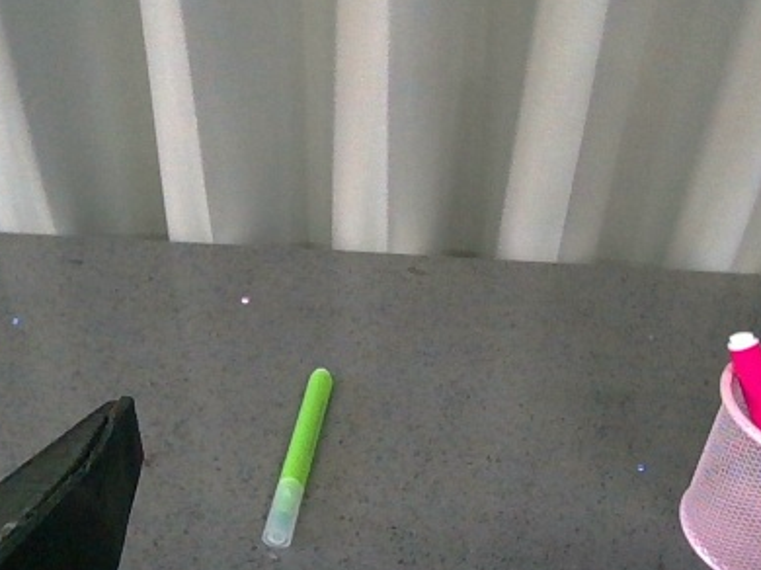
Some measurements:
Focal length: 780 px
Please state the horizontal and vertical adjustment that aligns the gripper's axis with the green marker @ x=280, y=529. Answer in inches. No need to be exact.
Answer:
2 inches left, 10 inches down.
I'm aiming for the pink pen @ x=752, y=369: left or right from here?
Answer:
Right.
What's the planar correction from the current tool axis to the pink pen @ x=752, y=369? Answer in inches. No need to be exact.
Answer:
6 inches right, 6 inches down.
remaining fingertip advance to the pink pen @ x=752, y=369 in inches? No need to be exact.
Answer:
8 inches.
